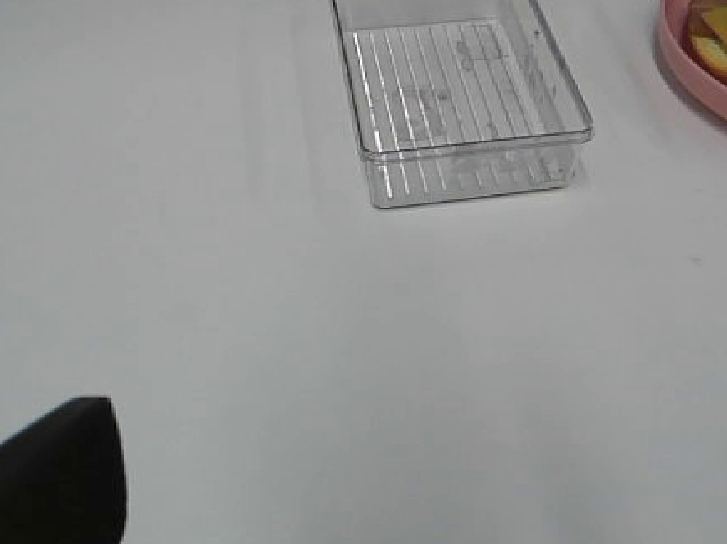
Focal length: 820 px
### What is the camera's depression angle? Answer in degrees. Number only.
52

